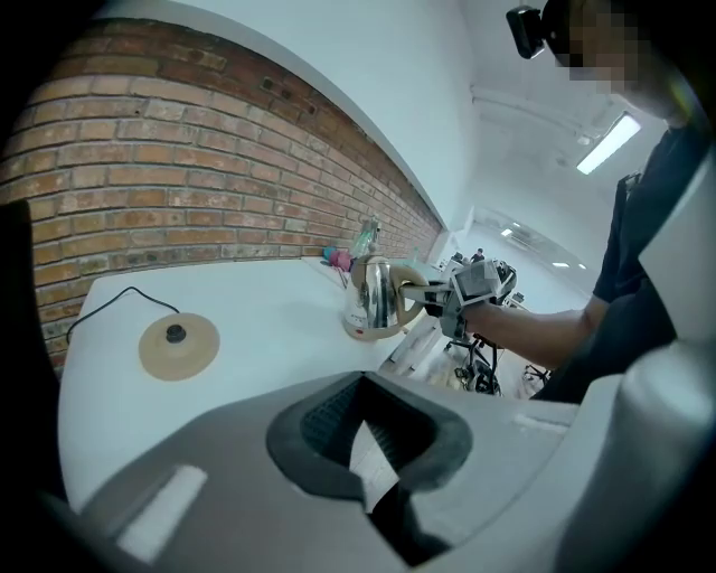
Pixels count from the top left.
Question: the depth at point [423, 190]? Round it. Reply in plain English.
Answer: Seen from the camera, point [423, 190] lies at a depth of 128 cm.

Question: What distance is point [318, 199] from the camera at? Round it. Reply in plain English.
Answer: Point [318, 199] appears at a camera distance of 72 cm.

Question: Say the depth of point [511, 366]. Round it. Reply in plain English.
Answer: Point [511, 366] lies at roughly 226 cm from the camera.

Question: Guess how far point [228, 393] is from the lens. Round it. Reply in plain English.
Answer: The distance between the lens and point [228, 393] is 20 cm.

